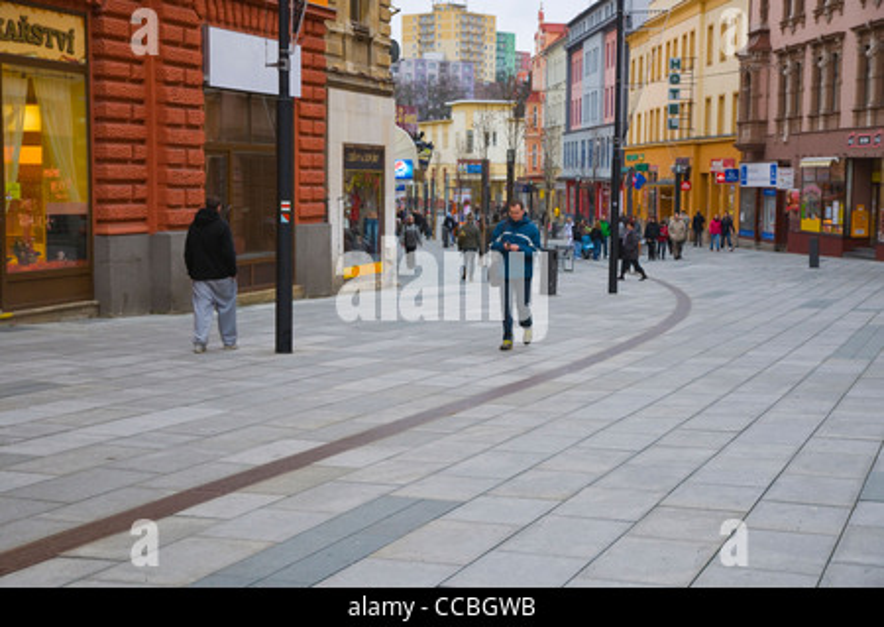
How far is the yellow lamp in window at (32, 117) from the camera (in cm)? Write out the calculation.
Opposite edges: (32, 103), (32, 132)
True span ≈ 37.8 cm
Apparent span = 132 - 103 = 29 px
Focal length ≈ 1220 px
Distance = focal length * true span / apparent span = 1220 * 37.8 / 29 = 1590.2 cm
